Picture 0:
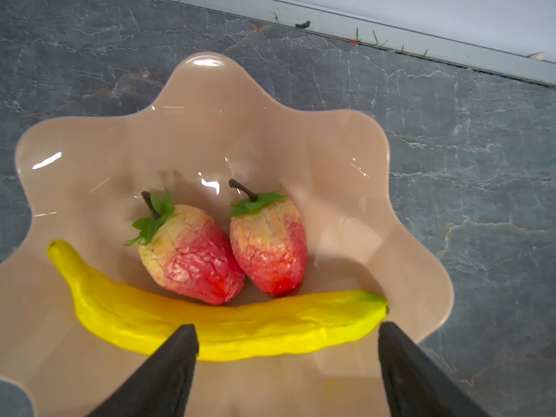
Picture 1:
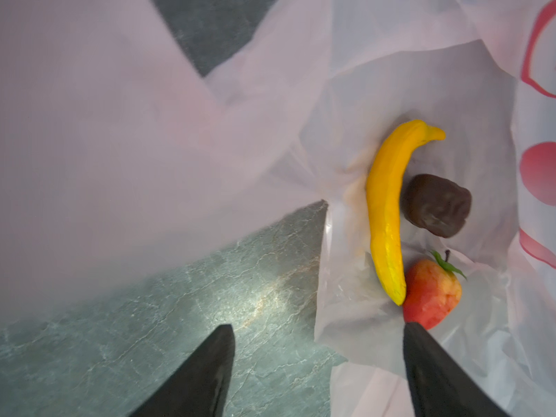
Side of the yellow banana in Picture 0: left.
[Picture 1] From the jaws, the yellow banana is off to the right as seen in the photo.
